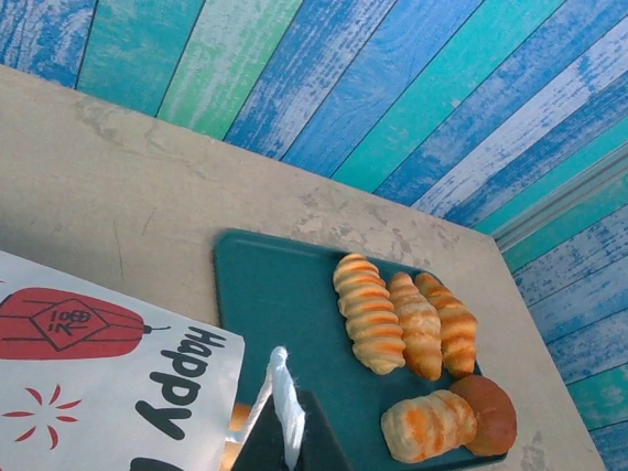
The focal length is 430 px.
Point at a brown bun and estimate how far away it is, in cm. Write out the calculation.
Pixel: (493, 411)
Edges: (476, 375), (498, 455)
Span in the image = √((498 - 476)² + (455 - 375)²) = 83 px
True span ≈ 9.2 cm
Depth = focal length × true span / span in the image = 430 × 9.2 / 83 = 47.7 cm
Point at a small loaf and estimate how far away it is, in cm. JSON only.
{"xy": [429, 425], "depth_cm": 42.3}
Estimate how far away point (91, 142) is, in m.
0.45
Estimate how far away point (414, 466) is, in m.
0.45
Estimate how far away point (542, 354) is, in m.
0.74
